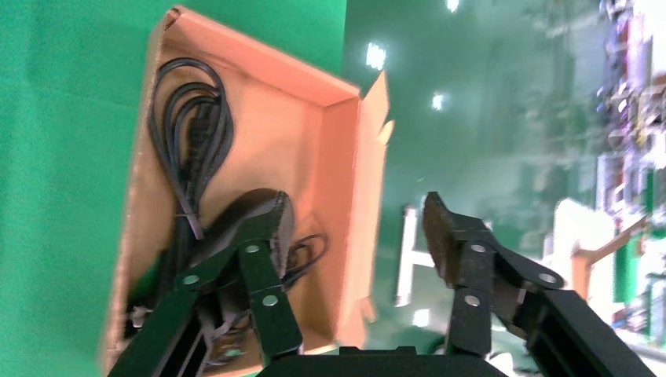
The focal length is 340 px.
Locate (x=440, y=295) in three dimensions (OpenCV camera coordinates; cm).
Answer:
(16.2, 16.0, 52.9)

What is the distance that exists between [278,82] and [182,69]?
0.283 ft

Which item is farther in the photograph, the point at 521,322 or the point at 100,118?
the point at 100,118

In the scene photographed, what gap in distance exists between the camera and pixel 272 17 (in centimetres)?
32.7

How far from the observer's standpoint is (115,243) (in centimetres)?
23.5

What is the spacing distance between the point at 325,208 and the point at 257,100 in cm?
12.4

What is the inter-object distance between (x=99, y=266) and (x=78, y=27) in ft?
0.526

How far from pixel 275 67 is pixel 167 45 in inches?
3.28

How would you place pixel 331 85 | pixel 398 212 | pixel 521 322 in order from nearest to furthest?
pixel 521 322 < pixel 331 85 < pixel 398 212

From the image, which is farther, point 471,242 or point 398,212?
point 398,212

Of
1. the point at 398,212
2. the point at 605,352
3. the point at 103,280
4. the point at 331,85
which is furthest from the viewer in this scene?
the point at 398,212

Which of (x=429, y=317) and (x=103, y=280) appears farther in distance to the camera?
(x=429, y=317)

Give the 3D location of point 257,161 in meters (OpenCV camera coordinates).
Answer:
(-0.072, -0.028, 0.315)

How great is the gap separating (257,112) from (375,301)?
266 mm

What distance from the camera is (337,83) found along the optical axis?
322 millimetres

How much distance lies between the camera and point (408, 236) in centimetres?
47.6

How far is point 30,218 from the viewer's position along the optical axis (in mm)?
206

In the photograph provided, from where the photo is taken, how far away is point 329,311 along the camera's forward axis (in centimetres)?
33.4

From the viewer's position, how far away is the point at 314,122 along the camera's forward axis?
0.362 m

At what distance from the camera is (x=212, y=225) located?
27.9cm

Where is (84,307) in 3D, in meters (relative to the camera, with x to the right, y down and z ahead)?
(-0.164, 0.076, 0.222)

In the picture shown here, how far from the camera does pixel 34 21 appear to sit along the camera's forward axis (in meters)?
0.210

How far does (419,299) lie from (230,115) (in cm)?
36.6
